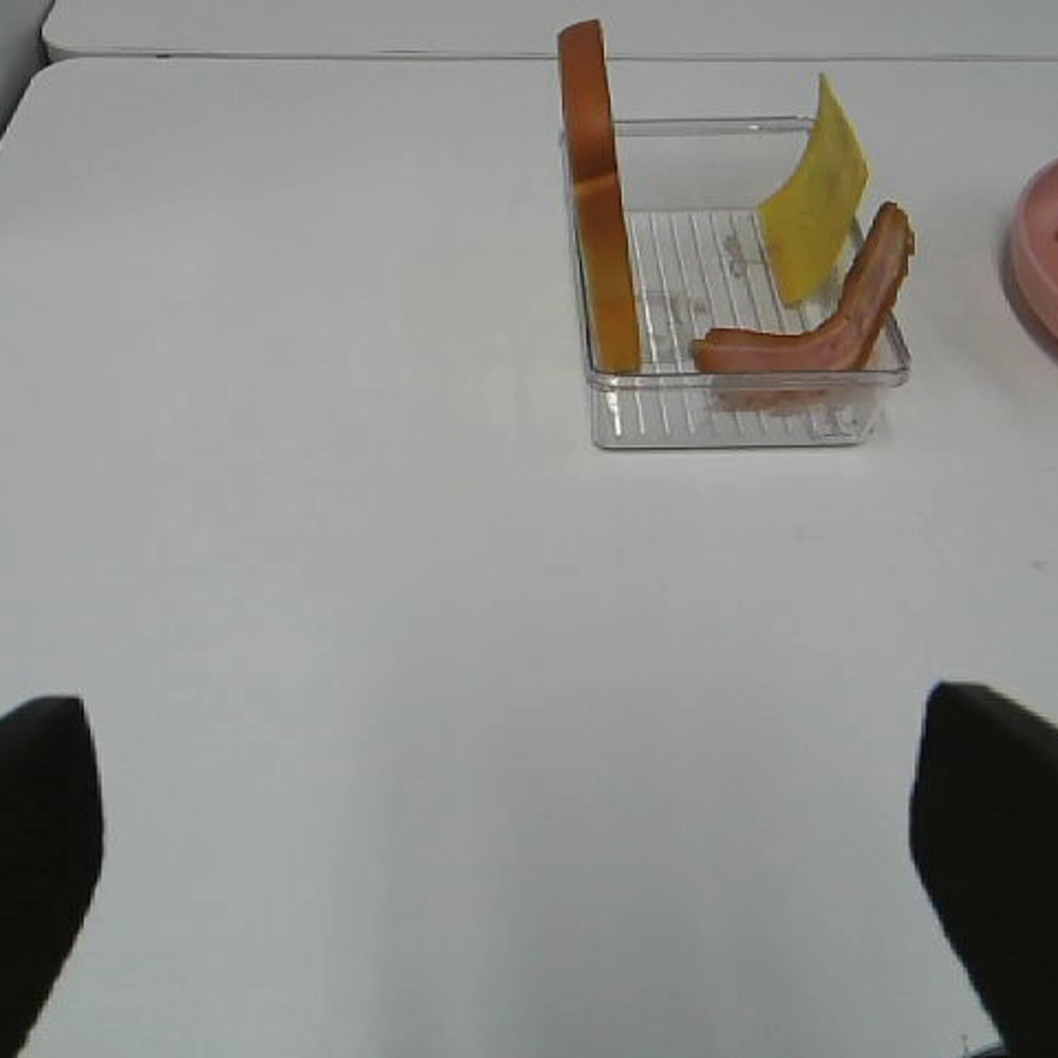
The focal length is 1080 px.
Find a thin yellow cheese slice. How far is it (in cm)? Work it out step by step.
Position in the image: (805, 219)
Opposite edges: (776, 283), (850, 123)
Apparent span = √((850 - 776)² + (283 - 123)²) = 176 px
Real span ≈ 8.3 cm
Distance from the camera = focal length · real span / apparent span = 1080 · 8.3 / 176 = 50.9 cm
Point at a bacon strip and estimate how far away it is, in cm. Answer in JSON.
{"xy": [840, 342], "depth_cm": 49.3}
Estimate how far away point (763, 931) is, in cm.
34.6
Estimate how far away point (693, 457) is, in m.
0.480
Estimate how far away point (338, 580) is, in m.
0.433
